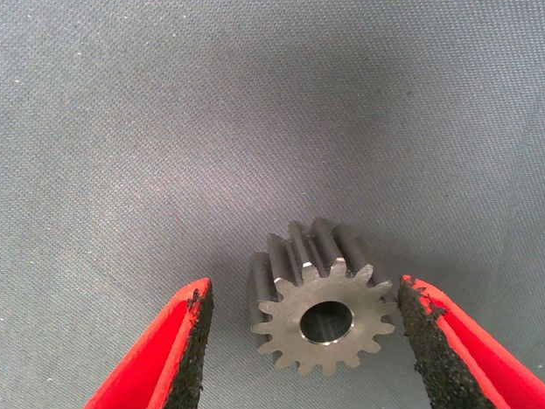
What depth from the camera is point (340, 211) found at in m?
0.112

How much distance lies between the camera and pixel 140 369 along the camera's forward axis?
6.4cm

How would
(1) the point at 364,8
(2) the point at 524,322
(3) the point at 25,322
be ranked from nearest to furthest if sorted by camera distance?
1. (1) the point at 364,8
2. (3) the point at 25,322
3. (2) the point at 524,322

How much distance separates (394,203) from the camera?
11.3cm

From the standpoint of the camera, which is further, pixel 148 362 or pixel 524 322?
pixel 524 322

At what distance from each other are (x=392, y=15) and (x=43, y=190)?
0.113m

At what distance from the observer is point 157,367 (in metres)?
0.067

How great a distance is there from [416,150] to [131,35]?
3.53 inches

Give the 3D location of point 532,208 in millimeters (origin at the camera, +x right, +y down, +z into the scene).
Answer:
(95, 1, 119)

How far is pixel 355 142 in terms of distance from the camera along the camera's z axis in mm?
104

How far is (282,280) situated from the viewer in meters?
0.090

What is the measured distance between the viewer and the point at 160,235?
109mm

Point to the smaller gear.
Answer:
[316, 308]

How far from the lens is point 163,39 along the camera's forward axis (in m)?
0.088

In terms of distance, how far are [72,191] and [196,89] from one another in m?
0.049

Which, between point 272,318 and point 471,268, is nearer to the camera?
point 272,318

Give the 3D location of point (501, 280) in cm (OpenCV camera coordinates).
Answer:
(9.1, 3.1, 13.1)

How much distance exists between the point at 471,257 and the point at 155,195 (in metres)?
0.116
